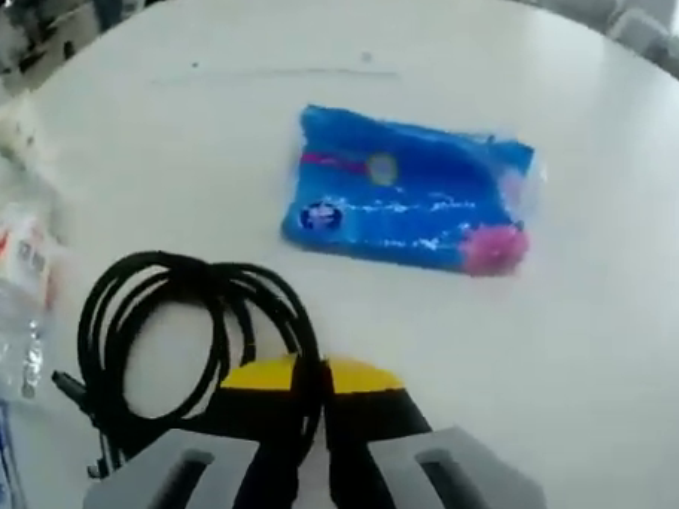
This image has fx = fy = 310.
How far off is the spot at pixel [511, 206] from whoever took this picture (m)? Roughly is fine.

0.15

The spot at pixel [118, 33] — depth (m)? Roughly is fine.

0.47

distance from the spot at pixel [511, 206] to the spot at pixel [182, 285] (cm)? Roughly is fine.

17

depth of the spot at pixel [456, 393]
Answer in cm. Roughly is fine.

12

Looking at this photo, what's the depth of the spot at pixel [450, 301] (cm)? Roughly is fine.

14

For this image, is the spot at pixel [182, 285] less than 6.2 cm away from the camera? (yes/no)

no

